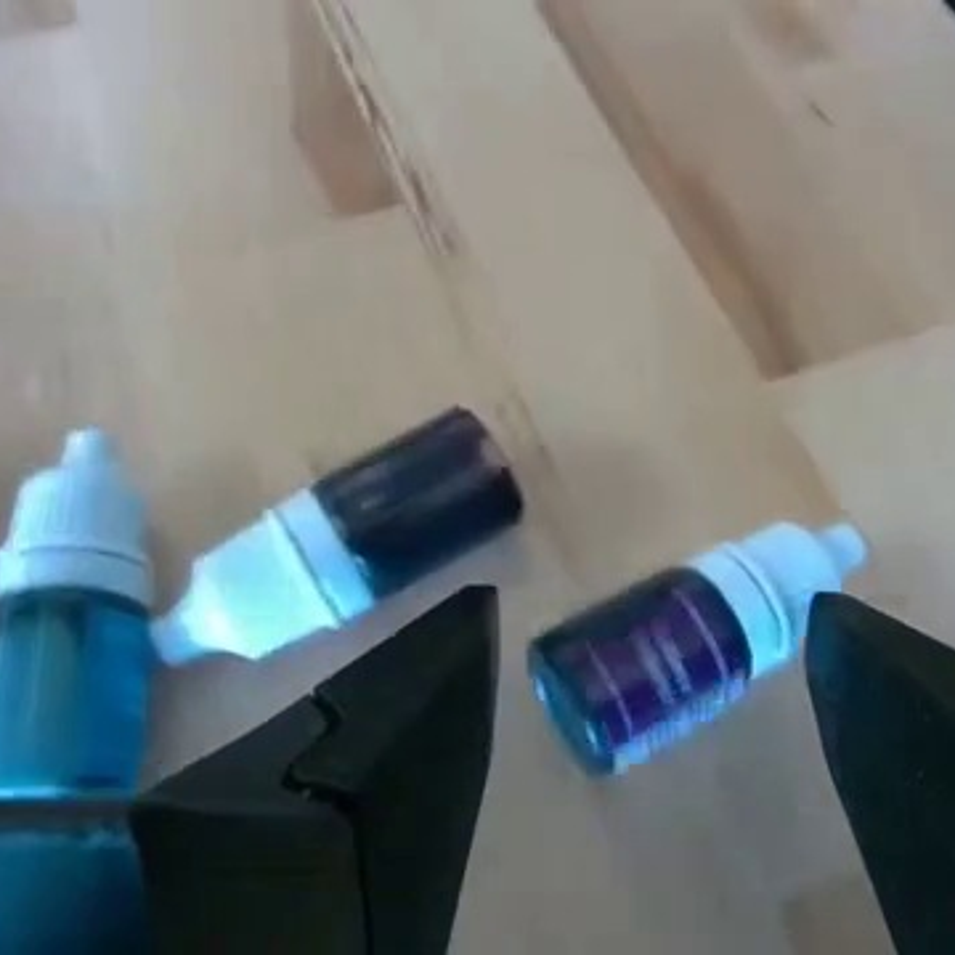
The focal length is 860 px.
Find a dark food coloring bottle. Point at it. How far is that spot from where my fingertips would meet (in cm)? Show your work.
Where the fingertips would meet: pixel (672, 636), depth ≈ 11.0 cm
Dark food coloring bottle: pixel (648, 661), depth ≈ 11.6 cm
Ahead = object depth − fingertip depth = 11.6 − 11.0 = 0.6 cm
Right of the fingertips ≈ -0.3 cm
Down from the fingertips ≈ 0.5 cm
Total distance = √(ahead² + right² + down²) = √(0.6² + (-0.3)² + 0.5²) = 0.8 cm
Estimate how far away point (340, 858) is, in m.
0.054
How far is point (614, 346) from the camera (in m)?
0.174
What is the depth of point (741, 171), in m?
0.208
